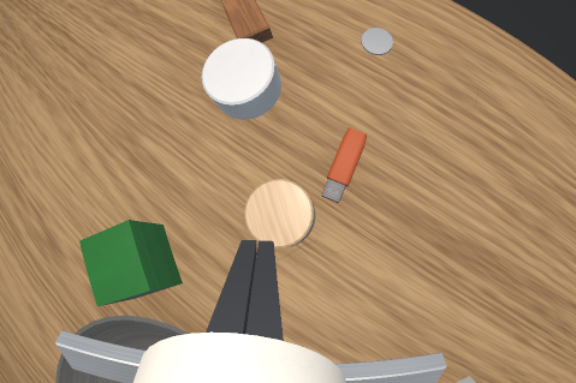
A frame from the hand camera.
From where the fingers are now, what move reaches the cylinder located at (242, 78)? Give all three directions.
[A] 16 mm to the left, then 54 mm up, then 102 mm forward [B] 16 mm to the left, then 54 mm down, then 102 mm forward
A
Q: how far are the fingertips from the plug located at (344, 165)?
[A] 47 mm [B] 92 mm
B
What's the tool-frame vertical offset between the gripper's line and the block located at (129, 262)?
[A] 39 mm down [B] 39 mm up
A
